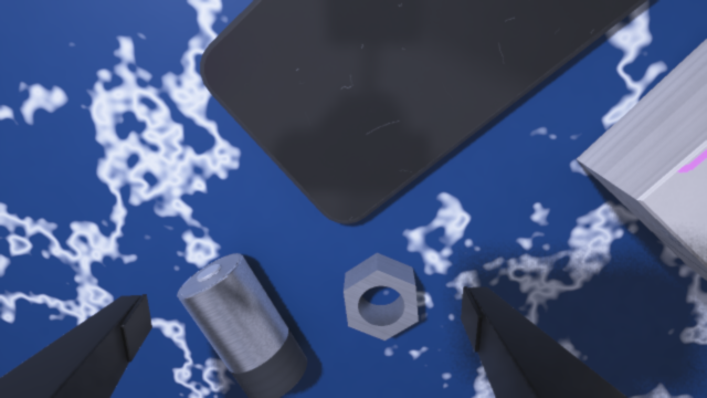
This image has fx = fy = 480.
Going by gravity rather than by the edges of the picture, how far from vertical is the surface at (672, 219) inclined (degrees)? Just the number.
89
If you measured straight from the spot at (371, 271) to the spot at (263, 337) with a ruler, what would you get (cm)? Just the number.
4.5
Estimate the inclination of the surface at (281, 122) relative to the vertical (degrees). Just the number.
90
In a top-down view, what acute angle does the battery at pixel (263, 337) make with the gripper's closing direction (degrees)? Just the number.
64
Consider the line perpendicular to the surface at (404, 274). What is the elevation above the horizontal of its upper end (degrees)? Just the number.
1
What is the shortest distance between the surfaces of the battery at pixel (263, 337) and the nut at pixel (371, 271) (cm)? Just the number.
2.2
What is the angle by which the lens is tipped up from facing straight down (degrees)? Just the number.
21
